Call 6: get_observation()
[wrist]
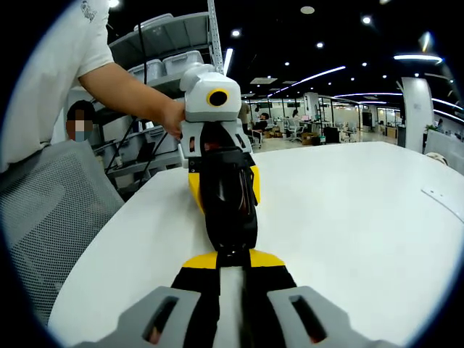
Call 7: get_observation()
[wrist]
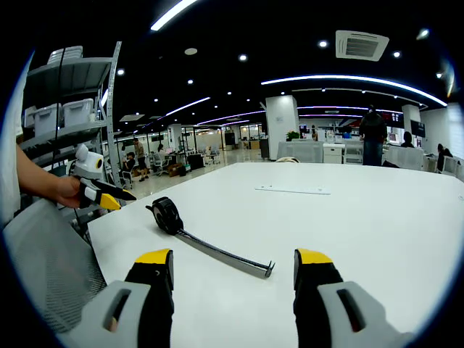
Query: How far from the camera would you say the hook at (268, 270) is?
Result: 7.8 inches
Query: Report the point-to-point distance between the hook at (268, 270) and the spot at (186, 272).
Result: 5.4 inches
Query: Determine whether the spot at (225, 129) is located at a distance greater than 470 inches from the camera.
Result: No
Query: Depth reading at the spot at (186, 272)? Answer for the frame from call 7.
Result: 8.7 inches
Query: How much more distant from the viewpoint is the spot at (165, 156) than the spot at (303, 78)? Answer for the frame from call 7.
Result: 84.6 inches
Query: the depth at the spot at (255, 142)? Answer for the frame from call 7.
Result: 212.9 inches
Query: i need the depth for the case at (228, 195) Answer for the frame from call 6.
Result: 4.7 inches
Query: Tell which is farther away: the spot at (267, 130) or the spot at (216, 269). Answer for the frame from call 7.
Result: The spot at (267, 130)
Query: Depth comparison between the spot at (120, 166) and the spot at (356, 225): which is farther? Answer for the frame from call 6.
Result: The spot at (120, 166)
